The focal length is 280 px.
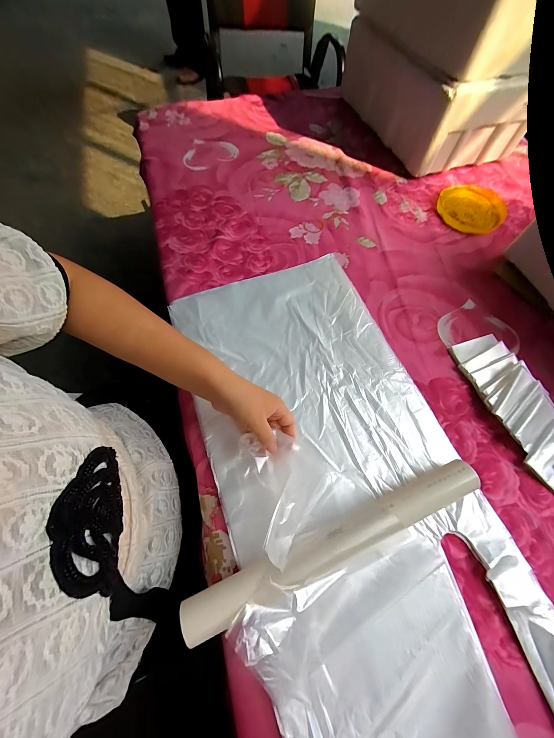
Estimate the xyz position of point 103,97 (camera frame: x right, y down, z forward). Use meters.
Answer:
(-1.027, -1.608, 1.651)

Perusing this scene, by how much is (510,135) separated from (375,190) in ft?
0.982

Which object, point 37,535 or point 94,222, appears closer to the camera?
point 37,535

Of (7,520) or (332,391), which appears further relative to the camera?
(332,391)

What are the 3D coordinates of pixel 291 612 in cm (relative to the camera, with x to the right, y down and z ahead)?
(1.5, 24.6, 28.1)

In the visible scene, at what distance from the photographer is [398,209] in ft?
1.892

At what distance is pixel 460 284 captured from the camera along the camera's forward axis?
498 mm

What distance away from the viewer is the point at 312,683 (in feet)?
0.913

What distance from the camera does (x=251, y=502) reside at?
0.344m

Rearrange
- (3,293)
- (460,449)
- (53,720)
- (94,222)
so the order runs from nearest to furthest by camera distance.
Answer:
1. (53,720)
2. (3,293)
3. (460,449)
4. (94,222)

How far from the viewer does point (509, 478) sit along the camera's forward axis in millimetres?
369

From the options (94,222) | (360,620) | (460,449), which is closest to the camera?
(360,620)

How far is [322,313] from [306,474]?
0.258 m

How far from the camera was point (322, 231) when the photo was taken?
1.810ft

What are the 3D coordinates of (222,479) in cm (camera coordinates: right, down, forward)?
(-7.1, 14.4, 36.2)

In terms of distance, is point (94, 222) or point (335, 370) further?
point (94, 222)

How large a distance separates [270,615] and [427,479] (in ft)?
0.741

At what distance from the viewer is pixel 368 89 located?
670mm

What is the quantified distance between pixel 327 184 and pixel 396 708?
2.653 ft

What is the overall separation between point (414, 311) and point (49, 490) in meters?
0.521

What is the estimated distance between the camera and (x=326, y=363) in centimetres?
43.2

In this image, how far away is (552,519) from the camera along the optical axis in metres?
0.351

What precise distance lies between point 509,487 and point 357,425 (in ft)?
0.678
